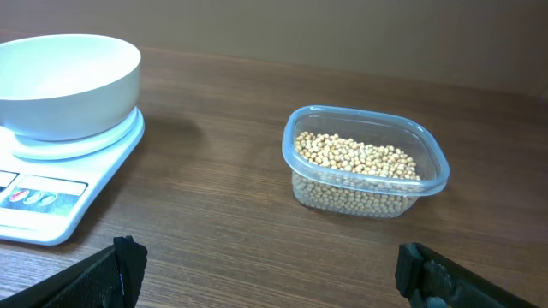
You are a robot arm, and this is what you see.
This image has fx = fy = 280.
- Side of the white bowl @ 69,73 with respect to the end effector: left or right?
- Left
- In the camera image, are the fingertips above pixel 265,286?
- Yes
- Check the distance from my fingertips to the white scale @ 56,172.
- 11 inches
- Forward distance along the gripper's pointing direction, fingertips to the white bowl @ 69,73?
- 12 inches
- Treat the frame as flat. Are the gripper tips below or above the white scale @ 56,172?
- Below
